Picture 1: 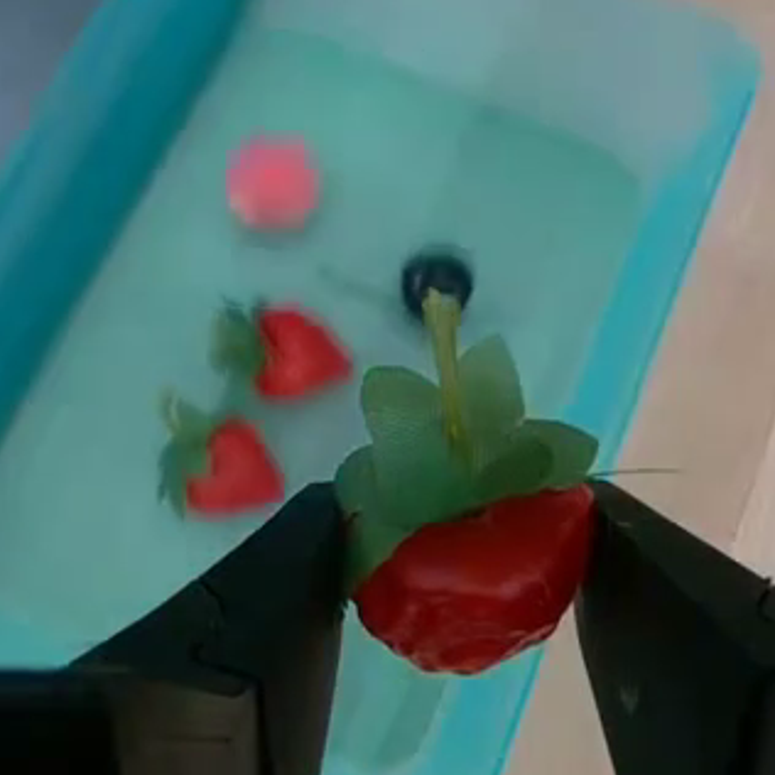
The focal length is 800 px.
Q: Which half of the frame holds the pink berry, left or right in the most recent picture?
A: left
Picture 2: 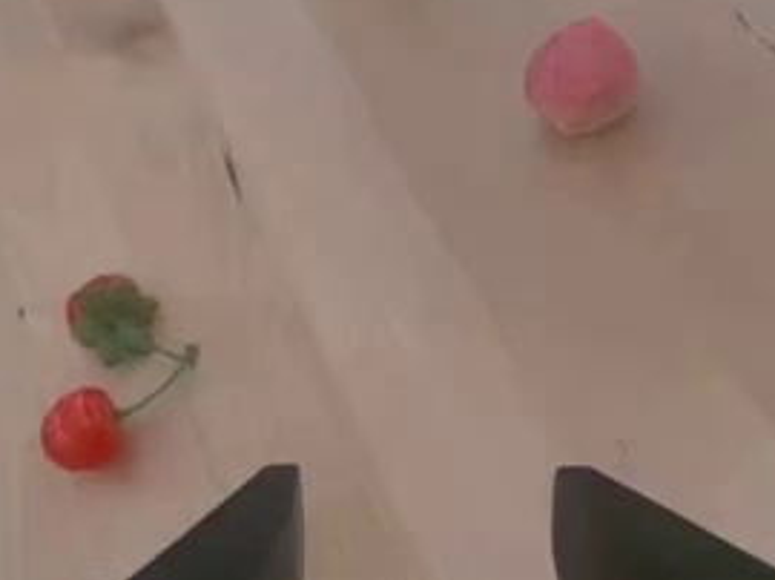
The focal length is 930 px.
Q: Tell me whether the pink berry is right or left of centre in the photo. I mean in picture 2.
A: right
